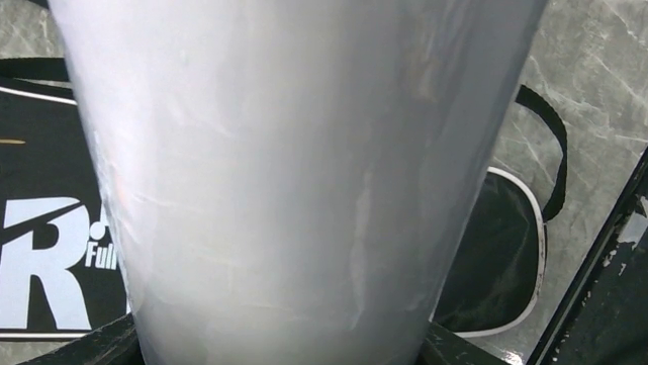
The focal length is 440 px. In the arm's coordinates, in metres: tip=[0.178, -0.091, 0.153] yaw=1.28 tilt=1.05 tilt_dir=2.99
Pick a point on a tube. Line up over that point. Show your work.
Tube: at (292, 116)
Where the gripper would land: (284, 294)
Offset right in the picture ≈ 0.029 m
Offset up in the picture ≈ 0.018 m
Picture right, in the arm's axes = (cos(yaw), sin(yaw)) = (cos(1.28), sin(1.28)) = (0.287, 0.958)
Picture up, in the arm's axes = (-sin(yaw), cos(yaw)) = (-0.958, 0.287)
Move = offset right × picture right + offset up × picture up = 0.029 × (0.287, 0.958) + 0.018 × (-0.958, 0.287) = (-0.009, 0.033) m
Goal = tip + move = (0.178, -0.091) + (-0.009, 0.033) = (0.169, -0.058) m
Distance to move = √((-0.009)² + 0.033²) = 0.034 m
Lined up before the move (within 0.02 m)? 0.034 ≥ 0.02, so no
